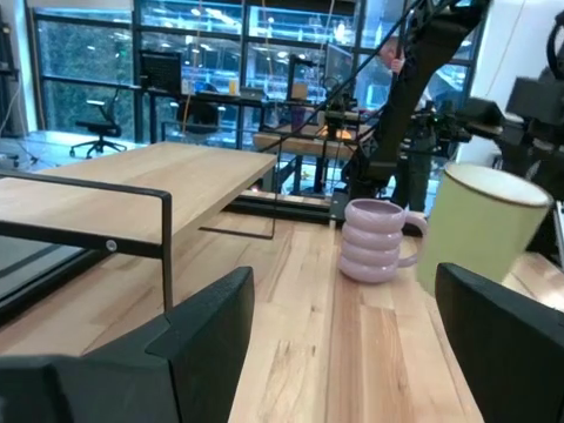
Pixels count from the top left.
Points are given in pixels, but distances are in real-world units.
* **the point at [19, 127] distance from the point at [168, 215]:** 455.9 centimetres
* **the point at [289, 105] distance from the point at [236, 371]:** 307.1 centimetres
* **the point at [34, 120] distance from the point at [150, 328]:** 519.7 centimetres
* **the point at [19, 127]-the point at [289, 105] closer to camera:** the point at [289, 105]
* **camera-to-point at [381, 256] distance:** 52.4 centimetres
